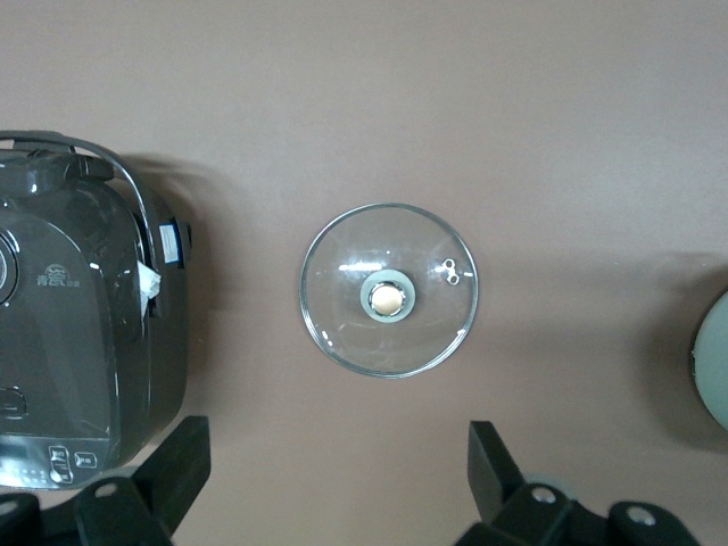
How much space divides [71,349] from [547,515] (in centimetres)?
46.7

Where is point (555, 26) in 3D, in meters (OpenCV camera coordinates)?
(0.234, -0.313, 0.544)

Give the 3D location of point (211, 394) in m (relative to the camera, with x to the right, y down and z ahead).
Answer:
(-0.229, 0.170, 0.644)

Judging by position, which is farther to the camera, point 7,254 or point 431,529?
point 431,529

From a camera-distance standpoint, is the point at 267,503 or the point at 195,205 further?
the point at 267,503

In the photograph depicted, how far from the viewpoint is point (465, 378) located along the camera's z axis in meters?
0.61

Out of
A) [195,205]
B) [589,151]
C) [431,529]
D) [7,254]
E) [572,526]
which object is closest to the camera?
[572,526]

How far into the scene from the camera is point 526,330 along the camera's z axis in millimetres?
599

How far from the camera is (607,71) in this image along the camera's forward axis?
547 millimetres

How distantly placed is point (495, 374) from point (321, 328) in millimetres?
250

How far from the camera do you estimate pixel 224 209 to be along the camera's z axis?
0.60m

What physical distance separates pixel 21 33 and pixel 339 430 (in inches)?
27.28

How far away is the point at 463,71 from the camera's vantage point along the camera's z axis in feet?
1.83

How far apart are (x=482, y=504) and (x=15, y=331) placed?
1.562 feet

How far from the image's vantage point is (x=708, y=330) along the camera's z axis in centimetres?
55.0

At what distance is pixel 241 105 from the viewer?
22.91 inches

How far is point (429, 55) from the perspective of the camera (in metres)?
0.56

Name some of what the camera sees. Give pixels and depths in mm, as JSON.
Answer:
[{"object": "cooker", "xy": [80, 330], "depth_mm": 423}]
